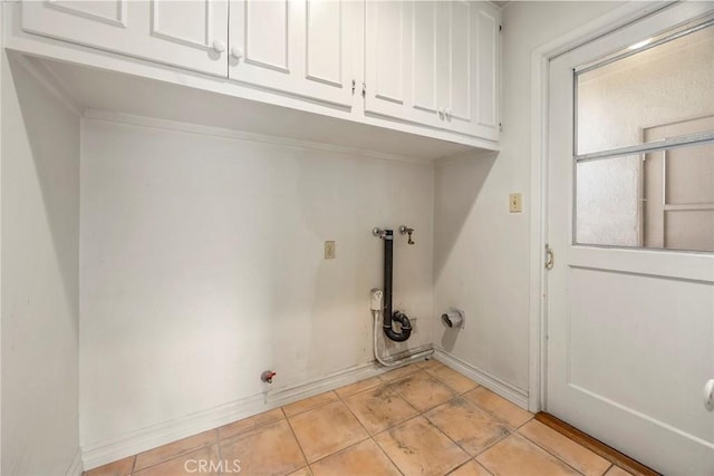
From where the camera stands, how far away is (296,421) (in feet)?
5.06

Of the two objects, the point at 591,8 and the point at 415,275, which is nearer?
the point at 591,8

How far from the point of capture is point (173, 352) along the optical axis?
4.64 feet

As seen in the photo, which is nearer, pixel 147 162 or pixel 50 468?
pixel 50 468

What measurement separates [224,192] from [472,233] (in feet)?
5.26

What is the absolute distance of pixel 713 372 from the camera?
3.59 feet

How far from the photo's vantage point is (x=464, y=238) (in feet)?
6.66

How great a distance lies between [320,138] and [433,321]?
1.66 meters

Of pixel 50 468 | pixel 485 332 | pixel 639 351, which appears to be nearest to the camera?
pixel 50 468

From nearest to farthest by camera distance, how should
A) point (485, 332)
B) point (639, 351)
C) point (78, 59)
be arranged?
point (78, 59) → point (639, 351) → point (485, 332)

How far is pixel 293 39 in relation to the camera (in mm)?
1125

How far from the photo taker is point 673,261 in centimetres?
116

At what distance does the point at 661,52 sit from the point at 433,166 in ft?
4.18

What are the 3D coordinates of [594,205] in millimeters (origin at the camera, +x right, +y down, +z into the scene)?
(1192, -163, 1413)

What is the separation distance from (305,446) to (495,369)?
4.12 ft

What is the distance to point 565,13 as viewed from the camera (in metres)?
1.45

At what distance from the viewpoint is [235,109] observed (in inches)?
47.9

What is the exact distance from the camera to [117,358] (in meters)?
1.31

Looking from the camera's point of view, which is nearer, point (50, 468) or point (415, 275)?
point (50, 468)

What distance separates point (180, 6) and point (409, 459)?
6.58ft

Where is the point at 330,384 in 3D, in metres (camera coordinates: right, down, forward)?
(-0.17, 0.96, 1.84)

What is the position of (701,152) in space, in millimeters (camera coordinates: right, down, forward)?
(1360, -339, 1110)

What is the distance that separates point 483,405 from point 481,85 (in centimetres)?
191
